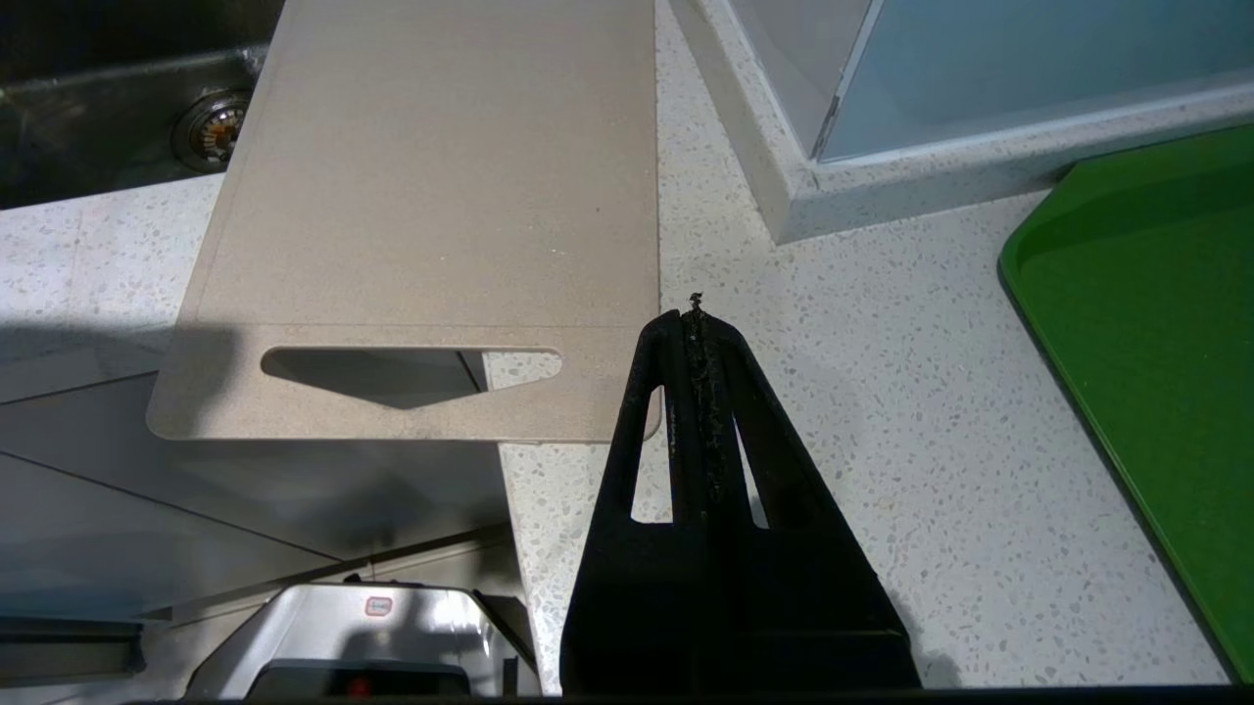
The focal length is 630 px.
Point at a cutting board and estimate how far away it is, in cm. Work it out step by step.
Pixel: (440, 197)
Edge pixels: (211, 218), (658, 222)
Apparent size = √((658 − 211)² + (222 − 218)²) = 447 px
Physical size ≈ 24.8 cm
Distance from the camera = focal length × physical size / apparent size = 630 × 24.8 / 447 = 35.0 cm
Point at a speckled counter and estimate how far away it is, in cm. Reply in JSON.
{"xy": [882, 393], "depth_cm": 30.1}
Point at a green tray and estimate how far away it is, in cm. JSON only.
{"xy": [1156, 322], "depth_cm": 33.1}
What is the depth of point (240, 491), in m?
0.60
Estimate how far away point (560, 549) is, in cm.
27.7
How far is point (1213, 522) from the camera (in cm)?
28.2
